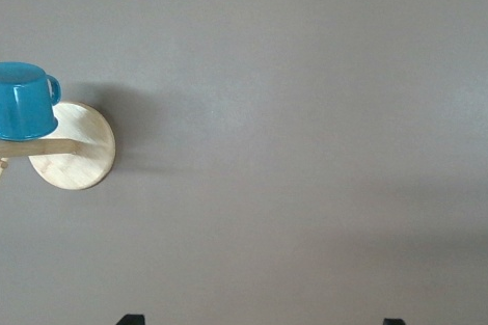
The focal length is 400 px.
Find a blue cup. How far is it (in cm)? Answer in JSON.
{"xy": [20, 93], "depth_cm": 44.0}
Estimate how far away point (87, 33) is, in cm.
58.6
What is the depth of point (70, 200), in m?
0.618
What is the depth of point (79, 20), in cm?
58.4
